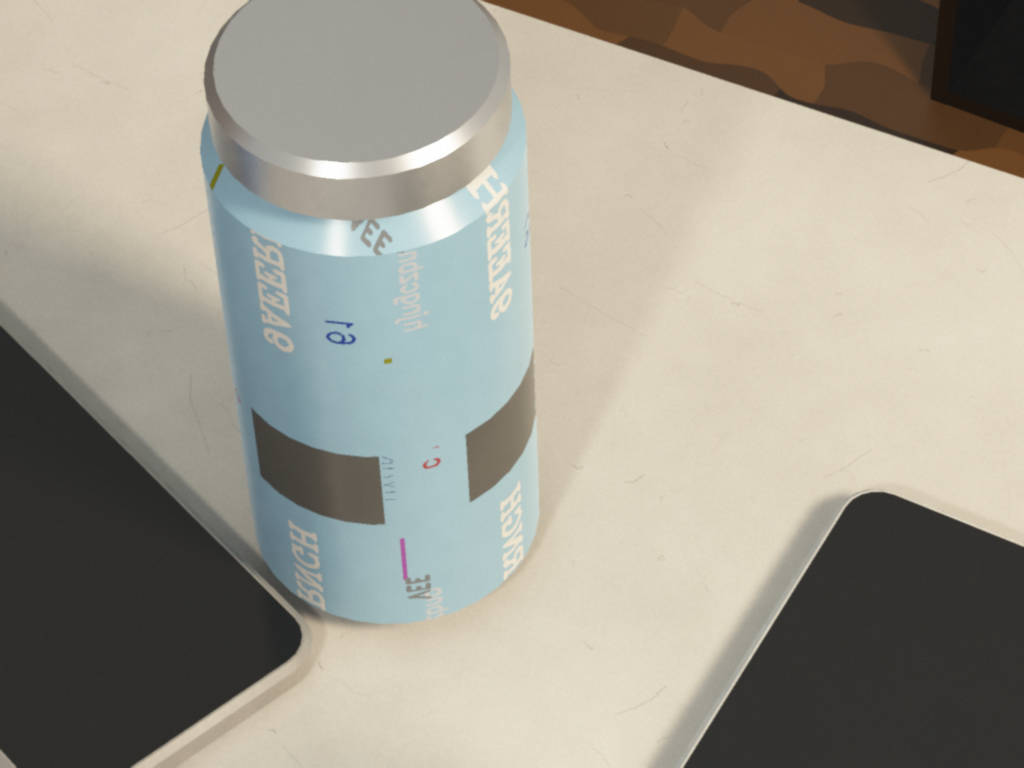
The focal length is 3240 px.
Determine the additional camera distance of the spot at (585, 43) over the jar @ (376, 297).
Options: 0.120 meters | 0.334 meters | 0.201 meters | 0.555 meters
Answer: 0.201 meters
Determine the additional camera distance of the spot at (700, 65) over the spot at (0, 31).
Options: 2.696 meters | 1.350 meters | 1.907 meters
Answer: 1.350 meters
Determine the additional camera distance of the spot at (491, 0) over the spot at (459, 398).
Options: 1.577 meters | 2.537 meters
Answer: 1.577 meters
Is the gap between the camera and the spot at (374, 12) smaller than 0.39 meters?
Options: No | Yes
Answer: No
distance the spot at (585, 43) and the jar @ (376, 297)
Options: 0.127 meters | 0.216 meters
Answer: 0.216 meters
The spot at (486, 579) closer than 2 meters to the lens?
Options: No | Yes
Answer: Yes
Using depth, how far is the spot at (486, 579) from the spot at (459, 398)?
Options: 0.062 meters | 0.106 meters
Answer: 0.062 meters
